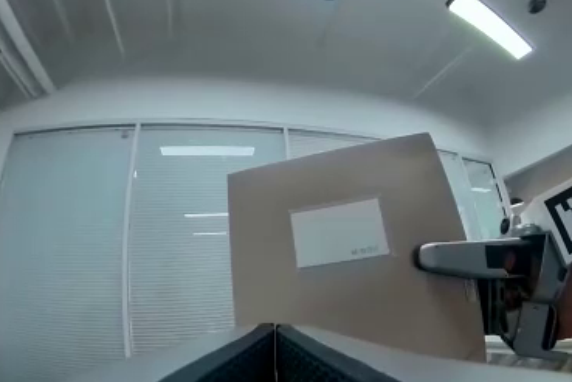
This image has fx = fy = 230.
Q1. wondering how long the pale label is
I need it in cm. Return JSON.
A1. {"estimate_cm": 8.8}

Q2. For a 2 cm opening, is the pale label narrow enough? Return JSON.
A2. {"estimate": false}

